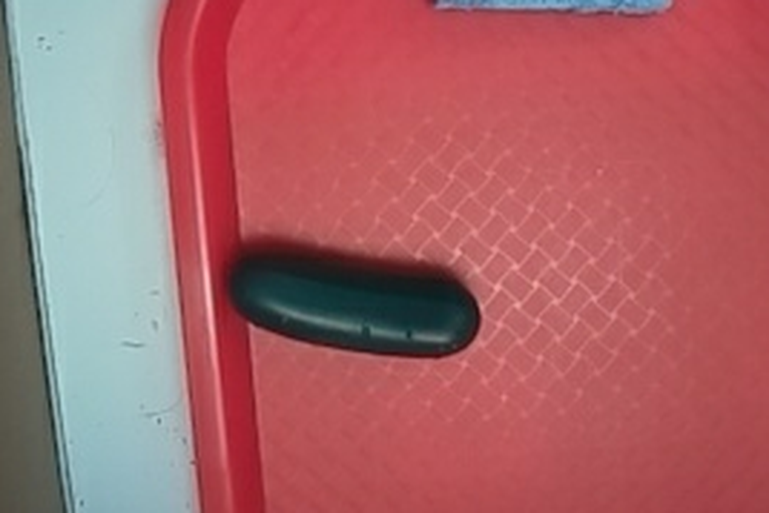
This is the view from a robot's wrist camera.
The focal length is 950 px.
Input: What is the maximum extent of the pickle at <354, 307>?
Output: 73 mm
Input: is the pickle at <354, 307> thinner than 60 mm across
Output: yes
